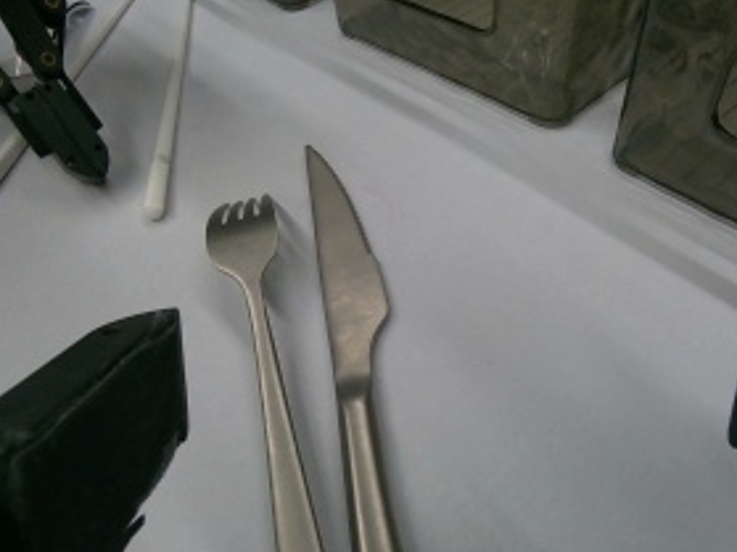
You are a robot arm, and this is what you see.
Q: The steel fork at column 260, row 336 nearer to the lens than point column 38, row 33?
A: Yes.
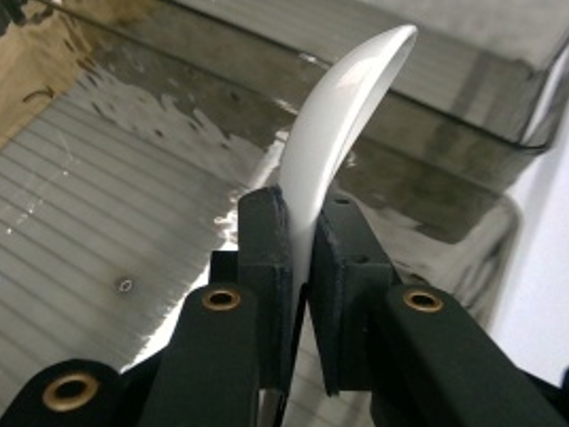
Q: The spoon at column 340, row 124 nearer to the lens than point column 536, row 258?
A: Yes.
